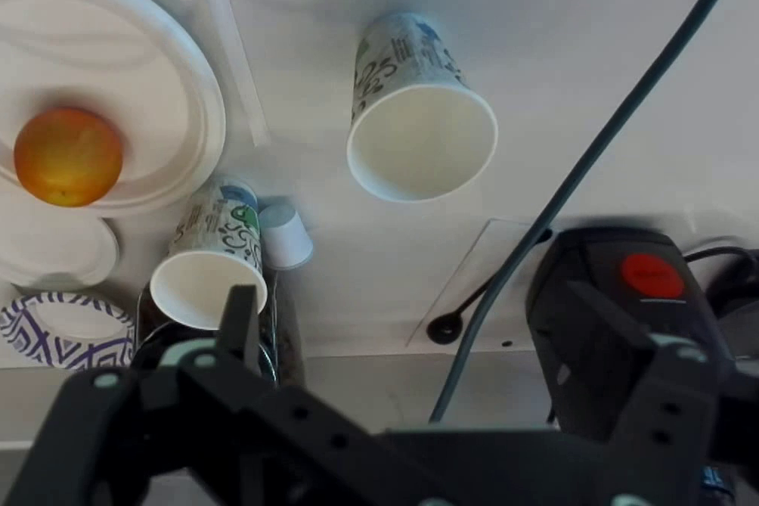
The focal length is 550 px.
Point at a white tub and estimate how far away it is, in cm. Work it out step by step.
Position in the image: (286, 242)
Opposite edges: (282, 203), (291, 269)
Size in pixels = √((291 - 282)² + (269 - 203)²) = 67 px
True size ≈ 6.5 cm
Depth = focal length · true size / size in pixels = 550 · 6.5 / 67 = 53.4 cm
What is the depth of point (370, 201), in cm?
51.3
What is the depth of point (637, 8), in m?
0.38
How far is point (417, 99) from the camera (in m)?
0.32
